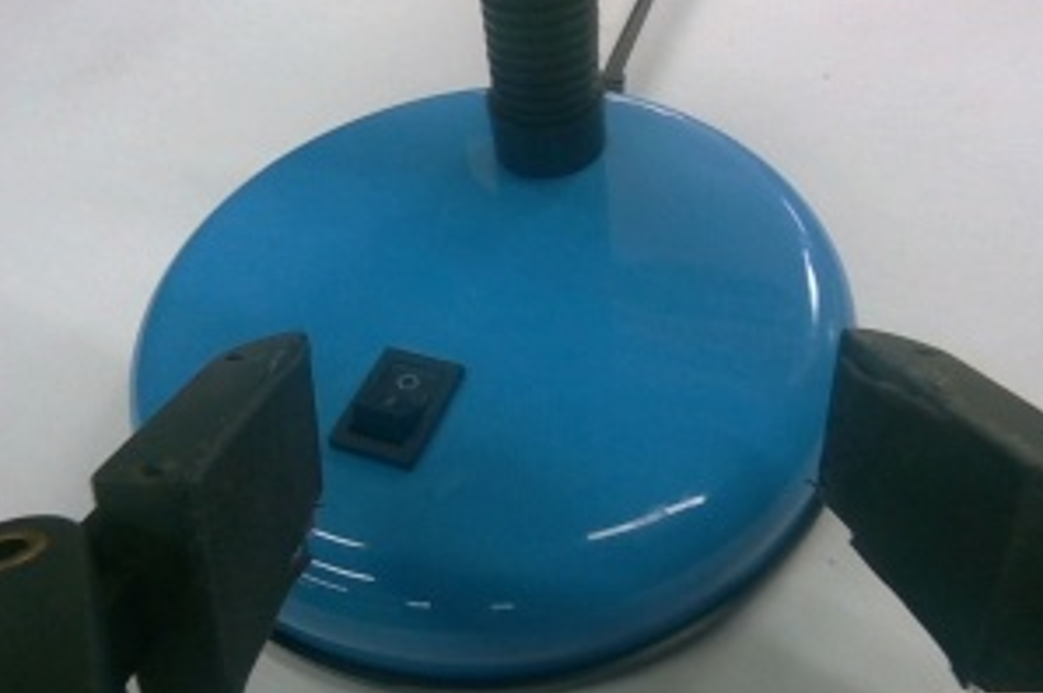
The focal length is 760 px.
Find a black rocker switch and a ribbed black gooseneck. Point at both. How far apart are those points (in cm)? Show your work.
Black rocker switch: pixel (390, 414), depth ≈ 12.4 cm
Ribbed black gooseneck: pixel (540, 8), depth ≈ 13.6 cm
Offset in the image plane ≈ 7.7 cm
Depth offset = 13.6 − 12.4 = 1.2 cm
Distance = √(offset in the image plane² + depth offset²) = √(7.7² + 1.2²) = 7.8 cm
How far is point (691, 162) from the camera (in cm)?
15.9
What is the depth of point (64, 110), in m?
0.240
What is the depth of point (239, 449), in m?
0.076
